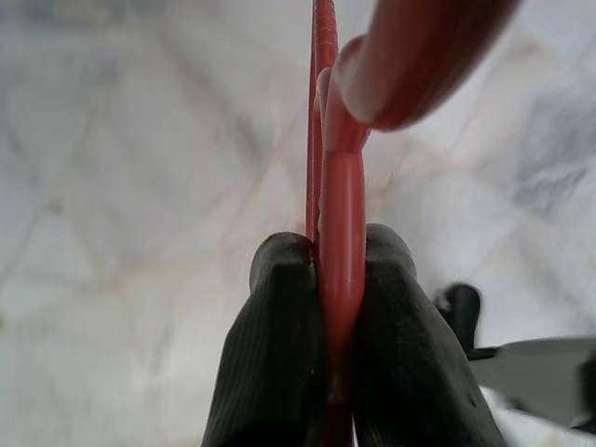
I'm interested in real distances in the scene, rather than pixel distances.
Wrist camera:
| distance from pixel <205, 225> to pixel <494, 148> | 50.4 cm. |
| camera range to pixel <348, 138> | 7.3 cm. |
| pixel <71, 398> to pixel <348, 138> straight line | 76.7 cm. |
| closer: pixel <383, 47> or pixel <494, 148> | Pixel <383, 47>. |
| d(pixel <383, 47>, pixel <247, 100>) | 61.3 cm. |
